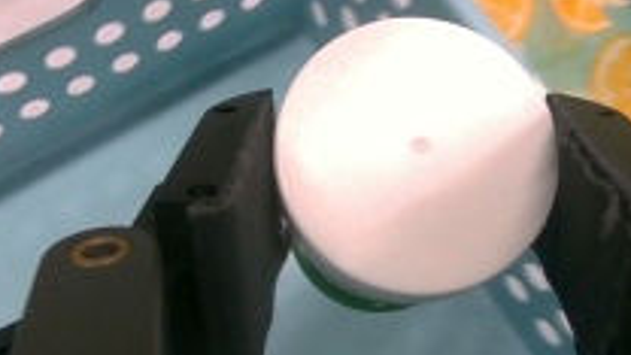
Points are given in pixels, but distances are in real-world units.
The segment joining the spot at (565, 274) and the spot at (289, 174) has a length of 0.040 metres.
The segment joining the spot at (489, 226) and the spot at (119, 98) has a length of 0.164 metres.
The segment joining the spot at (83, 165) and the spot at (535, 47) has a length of 0.157 metres.
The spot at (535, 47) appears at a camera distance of 0.226 metres.
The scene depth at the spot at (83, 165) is 0.218 metres.
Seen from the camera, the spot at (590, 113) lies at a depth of 0.091 metres.
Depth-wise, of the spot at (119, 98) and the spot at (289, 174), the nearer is the spot at (289, 174).
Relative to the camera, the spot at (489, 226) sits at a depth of 0.081 metres.
